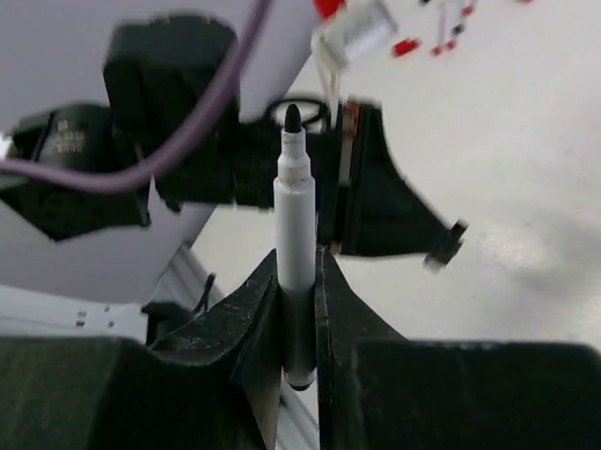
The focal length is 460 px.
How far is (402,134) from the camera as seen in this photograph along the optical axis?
551mm

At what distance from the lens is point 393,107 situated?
0.581m

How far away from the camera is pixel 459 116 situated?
50.0cm

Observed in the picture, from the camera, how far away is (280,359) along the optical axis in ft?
0.132

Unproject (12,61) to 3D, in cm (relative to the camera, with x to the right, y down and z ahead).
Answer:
(-37.6, -21.3, 59.1)

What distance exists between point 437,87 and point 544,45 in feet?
0.409

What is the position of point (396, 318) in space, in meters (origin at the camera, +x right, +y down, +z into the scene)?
(0.097, 0.095, 0.462)

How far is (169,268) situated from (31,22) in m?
0.432

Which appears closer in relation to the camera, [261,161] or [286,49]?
[261,161]

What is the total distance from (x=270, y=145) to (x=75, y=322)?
301mm

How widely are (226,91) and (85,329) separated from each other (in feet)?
1.084

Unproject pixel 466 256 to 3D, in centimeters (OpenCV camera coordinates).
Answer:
(15.9, 3.0, 43.3)

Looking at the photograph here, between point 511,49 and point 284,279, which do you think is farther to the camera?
point 511,49

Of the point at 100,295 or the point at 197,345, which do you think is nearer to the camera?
the point at 197,345

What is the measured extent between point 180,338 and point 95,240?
74.3 cm

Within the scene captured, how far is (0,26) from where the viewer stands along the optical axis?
569mm

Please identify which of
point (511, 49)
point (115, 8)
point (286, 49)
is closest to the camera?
point (511, 49)

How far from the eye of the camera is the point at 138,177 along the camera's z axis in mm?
253

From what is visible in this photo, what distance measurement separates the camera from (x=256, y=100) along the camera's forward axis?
0.788 meters

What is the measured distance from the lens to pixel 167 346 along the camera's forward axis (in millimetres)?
74

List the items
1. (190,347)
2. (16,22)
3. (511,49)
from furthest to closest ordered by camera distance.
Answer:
(16,22) → (511,49) → (190,347)

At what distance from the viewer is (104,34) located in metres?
0.632

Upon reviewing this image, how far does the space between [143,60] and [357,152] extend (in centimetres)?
13.0
